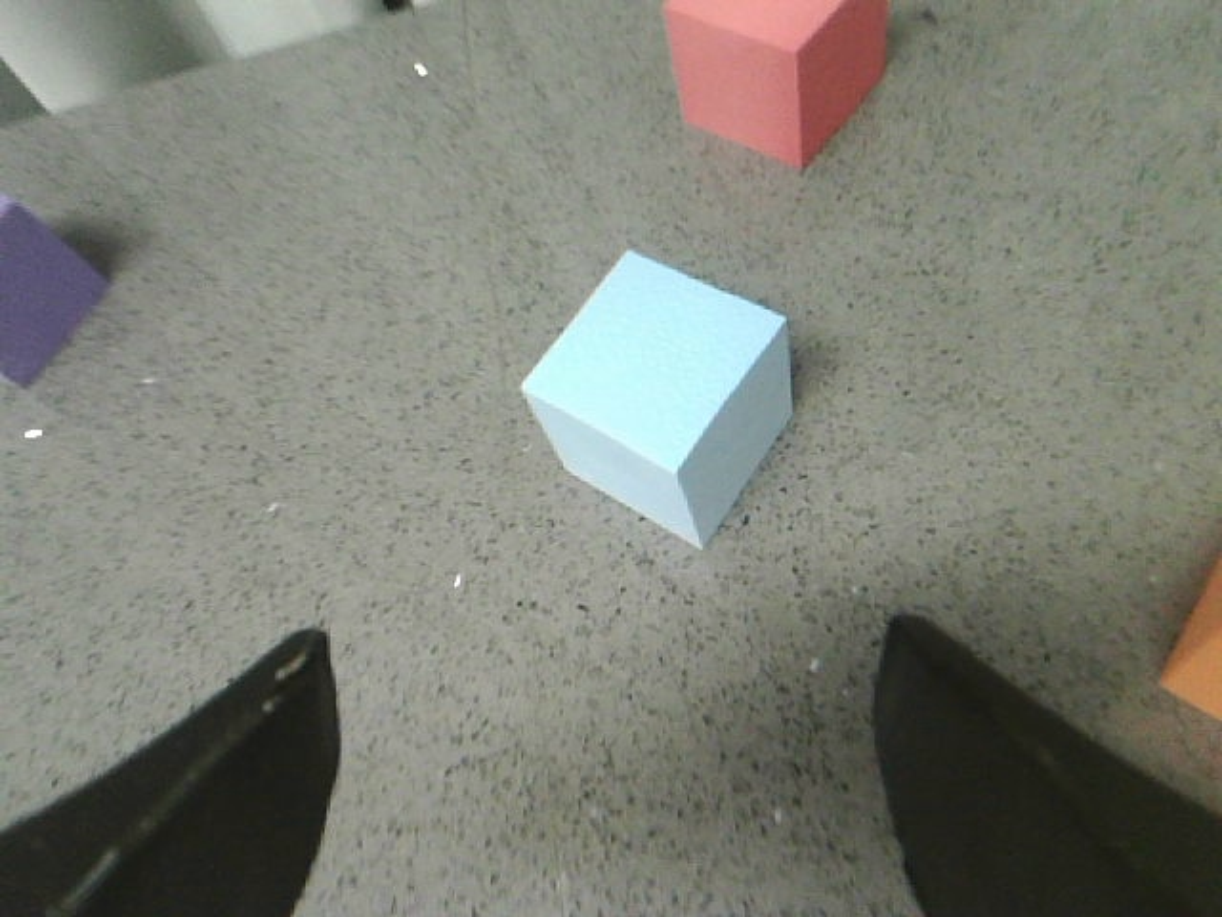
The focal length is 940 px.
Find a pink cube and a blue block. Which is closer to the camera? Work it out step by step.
Pink cube: pixel (770, 71), depth ≈ 34.9 cm
Blue block: pixel (659, 396), depth ≈ 27.9 cm
Comparison: 27.9 < 34.9
Answer: blue block
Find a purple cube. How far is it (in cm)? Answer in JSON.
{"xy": [48, 285], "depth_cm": 41.1}
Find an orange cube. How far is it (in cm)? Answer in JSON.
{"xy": [1194, 667], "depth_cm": 24.7}
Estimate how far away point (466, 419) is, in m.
0.362
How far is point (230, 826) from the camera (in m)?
0.086
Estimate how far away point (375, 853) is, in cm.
29.5
